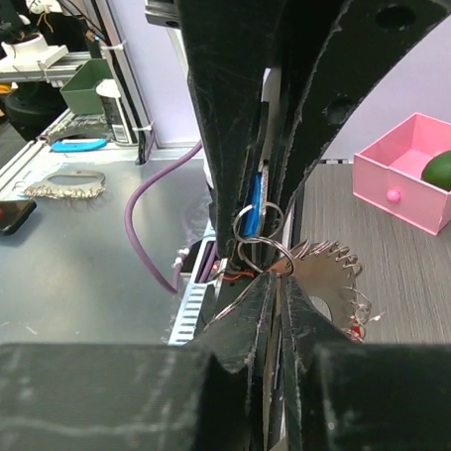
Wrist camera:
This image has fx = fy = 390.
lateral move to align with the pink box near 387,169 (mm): right by 145
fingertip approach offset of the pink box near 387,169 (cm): 33.6
